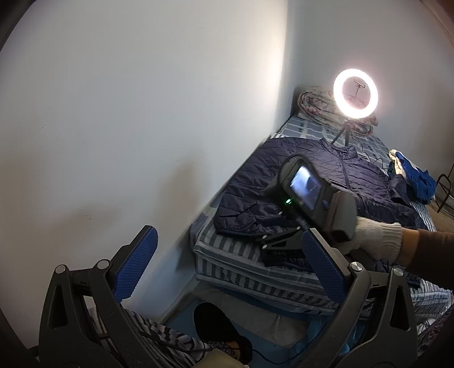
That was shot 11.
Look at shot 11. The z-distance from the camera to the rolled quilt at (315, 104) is 1219 mm.
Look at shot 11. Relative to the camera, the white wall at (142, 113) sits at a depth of 191 mm.
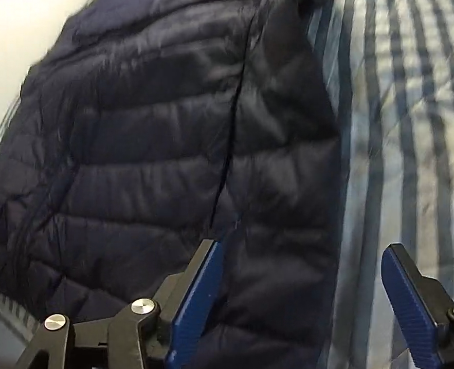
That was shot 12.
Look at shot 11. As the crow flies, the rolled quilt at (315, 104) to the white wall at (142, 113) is 1421 mm.
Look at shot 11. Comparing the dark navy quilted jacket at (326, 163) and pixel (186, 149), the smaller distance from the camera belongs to pixel (186, 149).
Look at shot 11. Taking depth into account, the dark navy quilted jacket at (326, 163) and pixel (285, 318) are 633 mm apart.
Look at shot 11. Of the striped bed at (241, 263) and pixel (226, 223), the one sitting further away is pixel (226, 223).
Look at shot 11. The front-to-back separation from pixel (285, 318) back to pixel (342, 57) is 685 mm.
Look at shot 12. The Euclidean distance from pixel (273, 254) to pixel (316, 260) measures 23 mm.
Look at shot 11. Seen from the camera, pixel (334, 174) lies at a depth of 589 mm.
